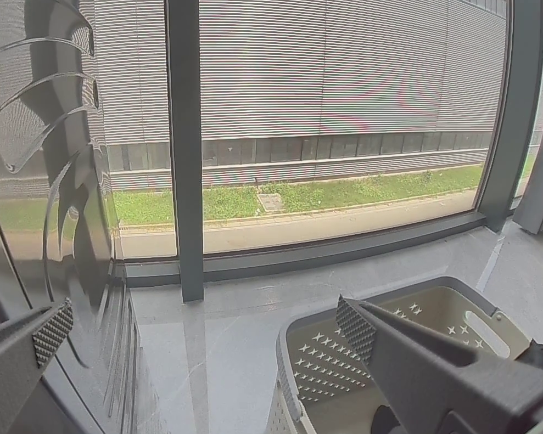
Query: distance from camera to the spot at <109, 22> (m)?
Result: ~0.510 meters
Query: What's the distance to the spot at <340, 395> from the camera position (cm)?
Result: ~61.9 centimeters
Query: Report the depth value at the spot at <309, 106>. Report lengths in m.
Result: ~0.831 meters
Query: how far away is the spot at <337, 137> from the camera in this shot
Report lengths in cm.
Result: ~92.1 centimeters
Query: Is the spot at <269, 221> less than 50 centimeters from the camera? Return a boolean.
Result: false
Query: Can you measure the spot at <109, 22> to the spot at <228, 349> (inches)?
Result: ~35.2 inches
